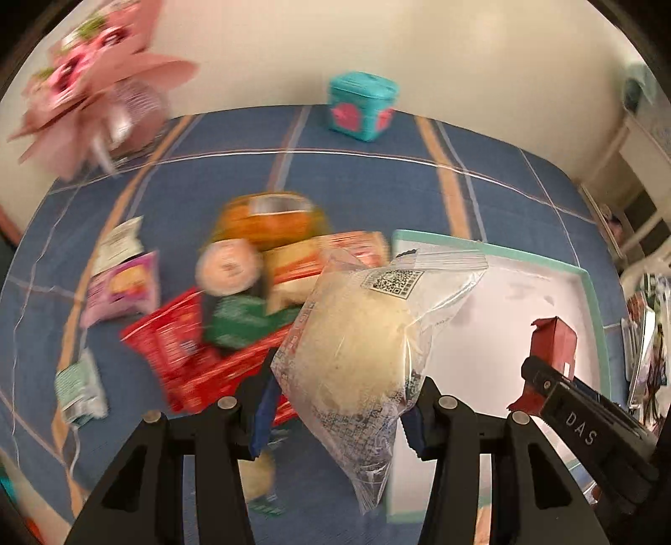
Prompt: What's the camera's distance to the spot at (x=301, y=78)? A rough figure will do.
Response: Approx. 33 cm.

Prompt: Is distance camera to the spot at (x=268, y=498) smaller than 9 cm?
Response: No.

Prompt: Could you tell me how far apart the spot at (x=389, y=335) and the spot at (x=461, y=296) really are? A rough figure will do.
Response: Approx. 4 cm.

